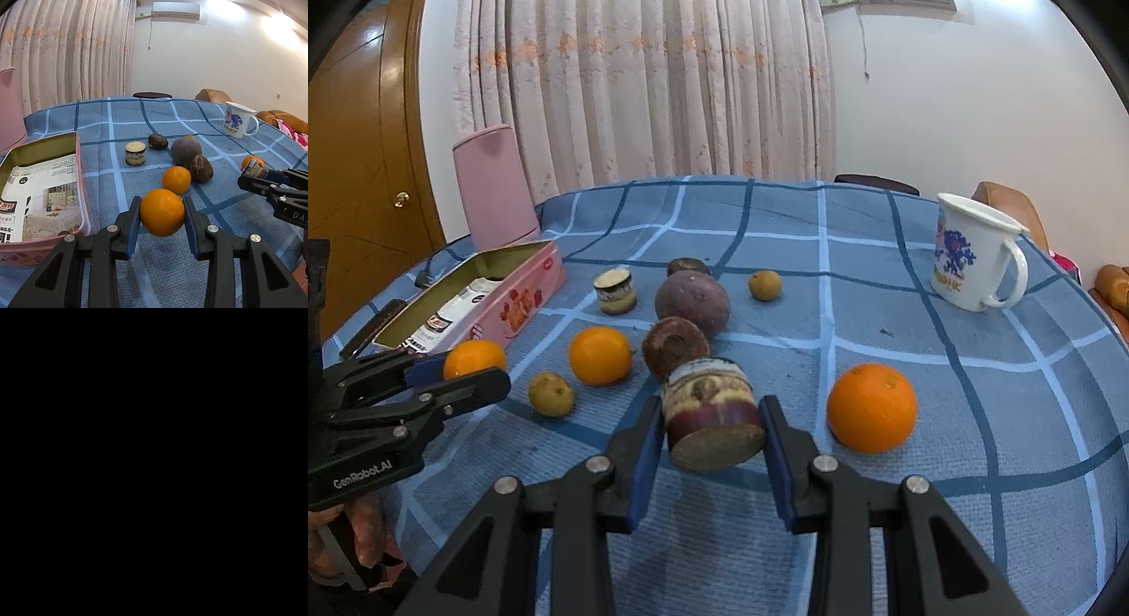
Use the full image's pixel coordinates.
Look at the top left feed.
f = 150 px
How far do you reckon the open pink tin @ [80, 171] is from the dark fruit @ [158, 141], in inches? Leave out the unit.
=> 6.2
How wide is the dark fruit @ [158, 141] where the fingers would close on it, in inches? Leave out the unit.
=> 1.5
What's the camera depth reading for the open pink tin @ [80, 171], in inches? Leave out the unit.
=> 5.6
